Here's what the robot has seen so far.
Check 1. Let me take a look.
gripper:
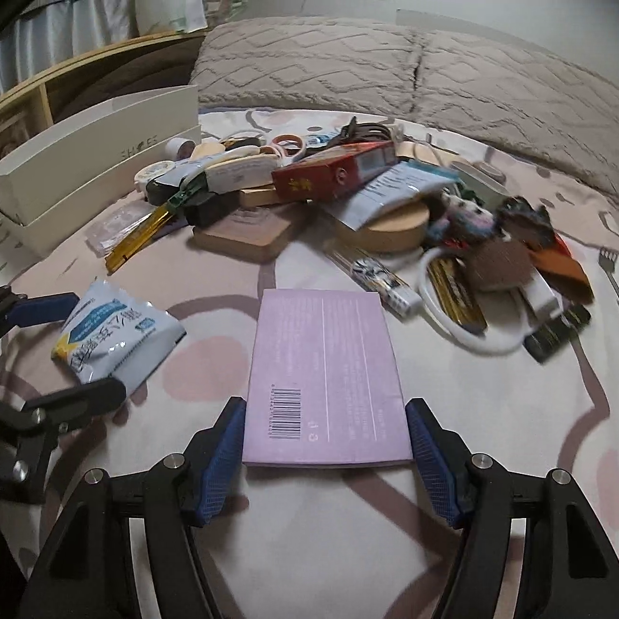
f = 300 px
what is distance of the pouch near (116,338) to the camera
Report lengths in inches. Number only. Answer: 5.0
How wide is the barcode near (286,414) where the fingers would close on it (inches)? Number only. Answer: 0.5
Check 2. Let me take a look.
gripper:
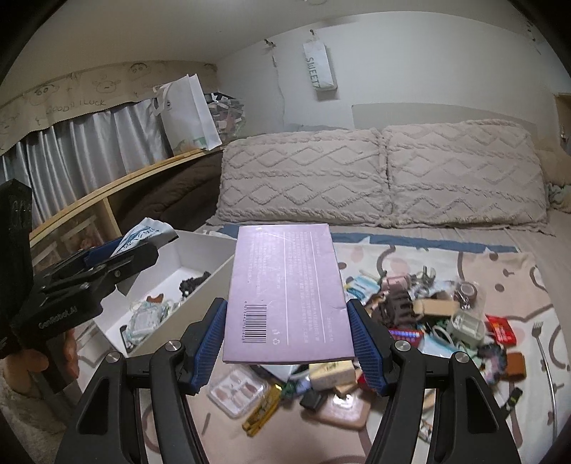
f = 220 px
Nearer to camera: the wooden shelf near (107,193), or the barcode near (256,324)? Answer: barcode
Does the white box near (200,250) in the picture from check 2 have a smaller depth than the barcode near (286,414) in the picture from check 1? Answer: nope
